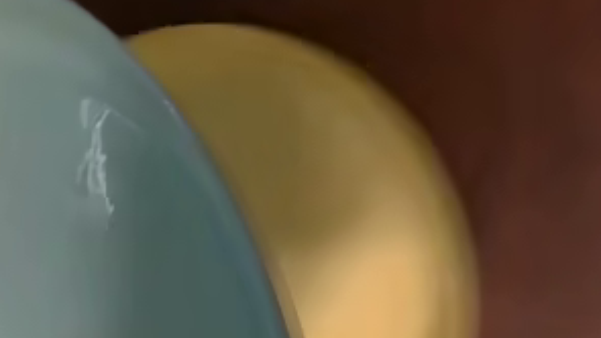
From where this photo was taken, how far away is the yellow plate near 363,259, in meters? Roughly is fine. 0.21 meters, roughly.
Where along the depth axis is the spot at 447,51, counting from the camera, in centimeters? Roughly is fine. Looks like 22 centimeters.
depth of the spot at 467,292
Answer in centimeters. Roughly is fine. The camera is 20 centimeters from the spot at 467,292.
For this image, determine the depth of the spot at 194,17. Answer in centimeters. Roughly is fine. 25 centimeters or so.
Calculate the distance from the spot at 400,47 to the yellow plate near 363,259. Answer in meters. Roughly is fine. 0.07 meters
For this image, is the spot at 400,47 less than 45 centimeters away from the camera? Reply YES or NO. YES
